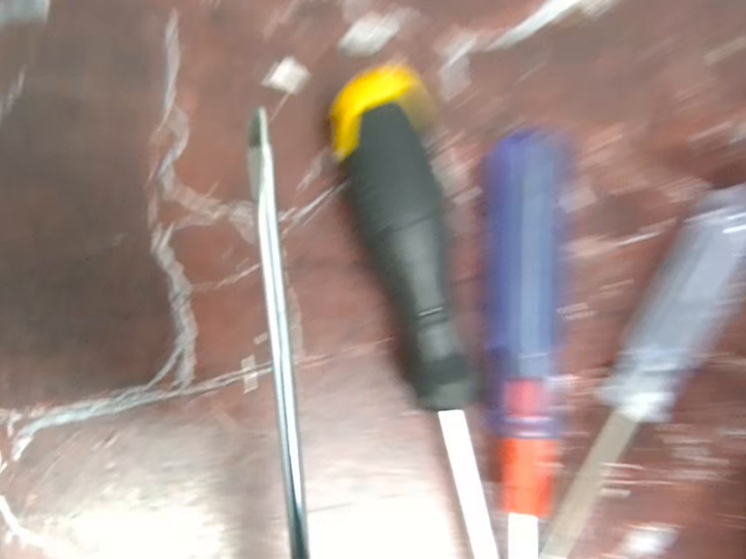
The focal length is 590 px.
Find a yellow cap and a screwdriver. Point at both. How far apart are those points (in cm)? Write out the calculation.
Yellow cap: pixel (381, 87), depth: about 14.7 cm
Screwdriver: pixel (527, 163), depth: about 16.4 cm
Gap in the image plane: about 4.5 cm
Depth gap = 16.4 - 14.7 = 1.7 cm
Distance = sqrt(gap in the image plane^2 + depth gap^2) = sqrt(4.5^2 + 1.7^2) = 4.8 cm
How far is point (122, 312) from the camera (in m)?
0.160
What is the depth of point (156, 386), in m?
0.163
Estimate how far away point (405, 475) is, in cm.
17.8
